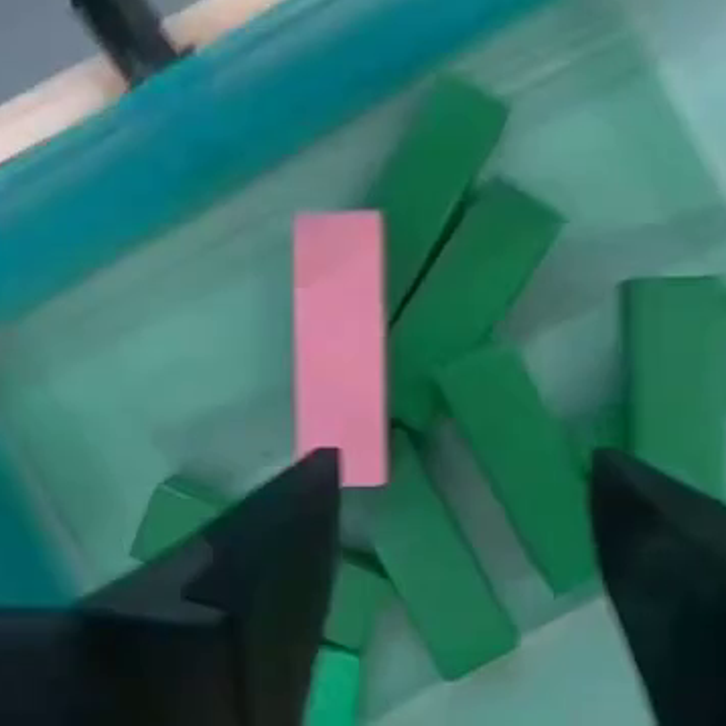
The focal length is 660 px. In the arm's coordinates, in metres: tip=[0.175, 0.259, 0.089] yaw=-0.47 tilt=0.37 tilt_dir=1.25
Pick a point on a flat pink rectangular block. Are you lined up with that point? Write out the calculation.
Flat pink rectangular block: pixel (341, 345)
Going straight down, the gripper lands at: (464, 440)
Gap right in the picture: about -0.032 m
Gap up in the picture: about 0.026 m
Picture right, in the arm's axes = (cos(yaw), sin(yaw)) = (cos(-0.47), sin(-0.47)) = (0.892, -0.453)
Picture up, in the arm's axes = (-sin(yaw), cos(yaw)) = (0.453, 0.892)
Move = gap right * picture right + gap up * picture up = -0.032 * (0.892, -0.453) + 0.026 * (0.453, 0.892) = (-0.017, 0.038) m
Target = tip + move = (0.175, 0.259) + (-0.017, 0.038) = (0.158, 0.297) m
Distance to move = sqrt((-0.017)^2 + 0.038^2) = 0.042 m
Lined up (within 0.02 m)? 0.042 >= 0.02, so no
